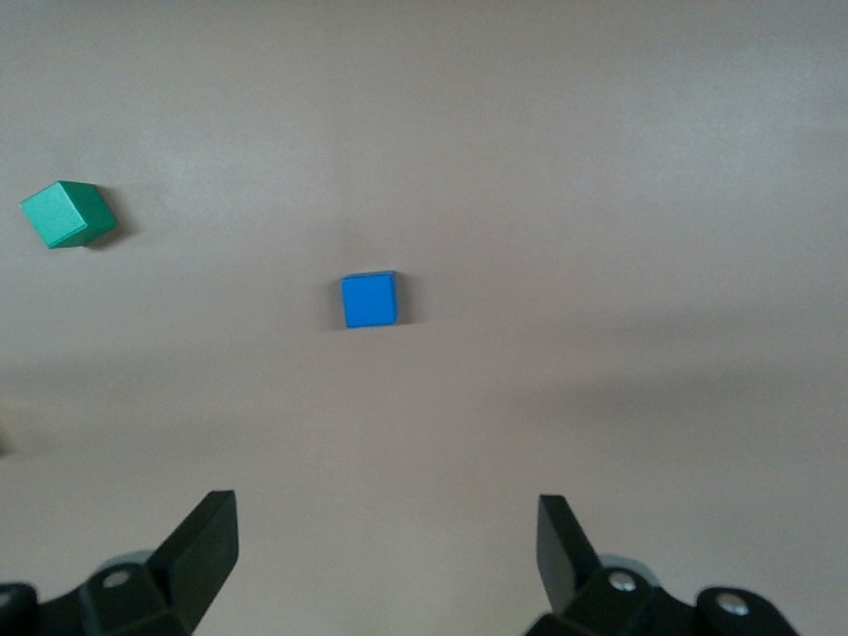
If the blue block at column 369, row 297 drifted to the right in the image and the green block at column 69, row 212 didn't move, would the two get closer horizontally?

No.

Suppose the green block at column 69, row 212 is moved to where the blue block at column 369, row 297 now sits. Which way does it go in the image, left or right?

Right.

